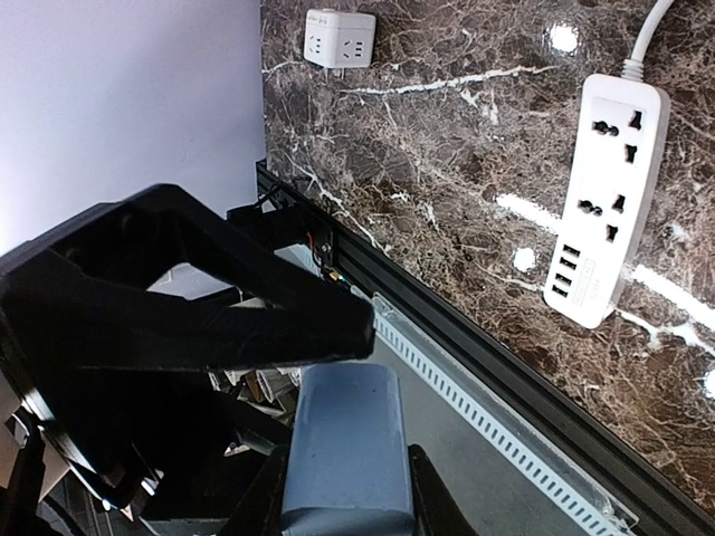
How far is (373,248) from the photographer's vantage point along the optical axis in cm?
47.5

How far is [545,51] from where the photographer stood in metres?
0.209

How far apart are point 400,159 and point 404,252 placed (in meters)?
0.105

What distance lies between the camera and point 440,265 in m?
0.379

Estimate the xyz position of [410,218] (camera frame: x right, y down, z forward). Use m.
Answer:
(0.067, -0.053, 0.397)

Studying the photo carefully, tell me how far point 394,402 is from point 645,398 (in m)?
0.251

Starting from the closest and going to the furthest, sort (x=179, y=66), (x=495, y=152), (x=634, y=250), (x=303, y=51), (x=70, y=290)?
1. (x=70, y=290)
2. (x=634, y=250)
3. (x=495, y=152)
4. (x=303, y=51)
5. (x=179, y=66)

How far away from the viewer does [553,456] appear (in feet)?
0.989

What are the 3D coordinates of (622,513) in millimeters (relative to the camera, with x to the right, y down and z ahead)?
(250, 221, 234)

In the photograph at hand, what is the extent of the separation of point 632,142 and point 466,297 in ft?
0.739

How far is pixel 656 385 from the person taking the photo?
20.3 centimetres

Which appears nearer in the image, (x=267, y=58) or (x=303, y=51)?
(x=303, y=51)

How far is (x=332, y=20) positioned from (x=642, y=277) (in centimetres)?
33.8

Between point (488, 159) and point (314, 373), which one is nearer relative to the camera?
point (314, 373)

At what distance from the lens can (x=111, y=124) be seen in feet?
1.790

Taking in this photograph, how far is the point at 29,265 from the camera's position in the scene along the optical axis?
0.061 metres

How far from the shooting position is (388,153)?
0.394m

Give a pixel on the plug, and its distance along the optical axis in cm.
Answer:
(341,436), 7.8 cm
